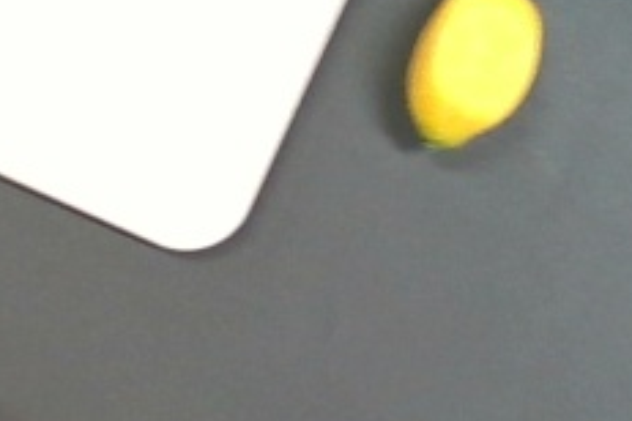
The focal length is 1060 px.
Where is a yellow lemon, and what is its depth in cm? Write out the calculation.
Position in the image: (480, 45)
Opposite edges: (418, 45), (532, 83)
Apparent size = √((532 - 418)² + (83 - 45)²) = 120 px
Physical size ≈ 5.9 cm
Depth = focal length × physical size / apparent size = 1060 × 5.9 / 120 = 52.1 cm
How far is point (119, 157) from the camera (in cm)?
55.6
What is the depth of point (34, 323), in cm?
57.8
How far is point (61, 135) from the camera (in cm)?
55.3
